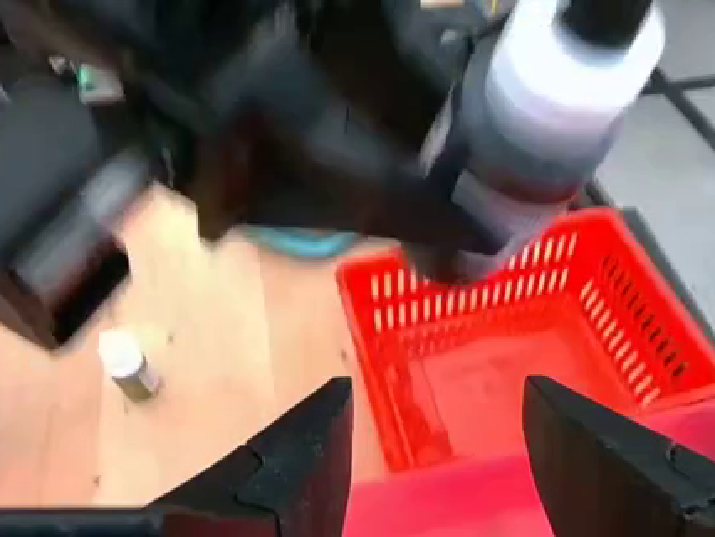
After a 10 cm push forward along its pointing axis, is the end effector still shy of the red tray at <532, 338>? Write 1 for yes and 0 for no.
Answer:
1
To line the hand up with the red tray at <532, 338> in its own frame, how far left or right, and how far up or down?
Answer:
7.3 cm to the right, then 7.1 cm down.
